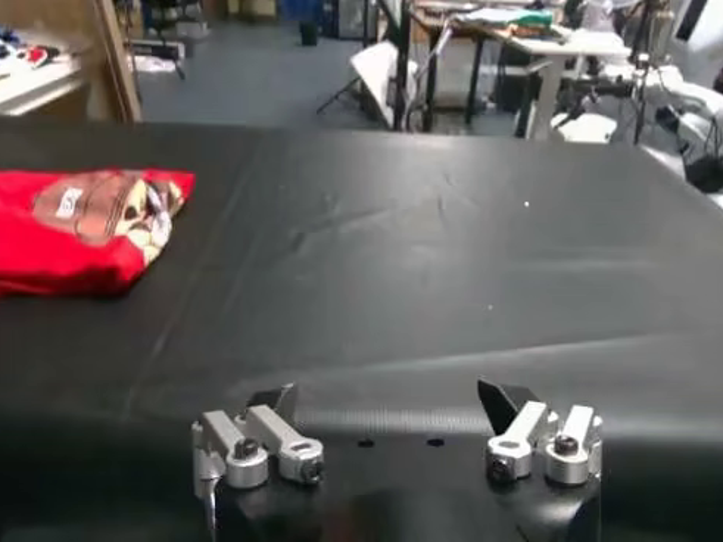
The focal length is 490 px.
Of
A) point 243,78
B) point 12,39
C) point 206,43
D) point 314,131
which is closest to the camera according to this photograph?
point 314,131

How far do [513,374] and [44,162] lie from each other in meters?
0.640

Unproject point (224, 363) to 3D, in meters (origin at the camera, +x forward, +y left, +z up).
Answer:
(0.354, 0.100, -0.067)

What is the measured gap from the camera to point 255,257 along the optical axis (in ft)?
1.545

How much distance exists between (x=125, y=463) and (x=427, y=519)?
0.768 ft

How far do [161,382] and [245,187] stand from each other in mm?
316

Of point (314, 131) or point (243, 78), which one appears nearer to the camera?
point (314, 131)

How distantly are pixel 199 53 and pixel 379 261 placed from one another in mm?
5245

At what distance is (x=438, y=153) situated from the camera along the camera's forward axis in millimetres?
709

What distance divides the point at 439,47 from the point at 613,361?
2037 millimetres

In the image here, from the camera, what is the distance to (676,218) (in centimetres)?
56.6

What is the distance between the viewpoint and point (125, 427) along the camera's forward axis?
11.99 inches

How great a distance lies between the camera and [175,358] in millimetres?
357

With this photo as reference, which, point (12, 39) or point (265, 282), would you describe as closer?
point (265, 282)

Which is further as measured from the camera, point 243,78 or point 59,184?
point 243,78

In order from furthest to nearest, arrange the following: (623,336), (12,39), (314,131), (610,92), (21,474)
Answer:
(610,92) → (12,39) → (314,131) → (623,336) → (21,474)

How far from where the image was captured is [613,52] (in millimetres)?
1461

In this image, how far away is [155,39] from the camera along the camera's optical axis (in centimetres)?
489.1

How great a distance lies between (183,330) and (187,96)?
3821 millimetres

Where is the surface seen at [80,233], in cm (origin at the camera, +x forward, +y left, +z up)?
(45.0, 26.0, 3.5)

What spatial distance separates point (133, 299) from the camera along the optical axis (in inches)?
16.19

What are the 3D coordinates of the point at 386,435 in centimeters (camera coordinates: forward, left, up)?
(30.7, -1.6, -10.4)

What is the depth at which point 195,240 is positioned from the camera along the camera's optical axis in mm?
493
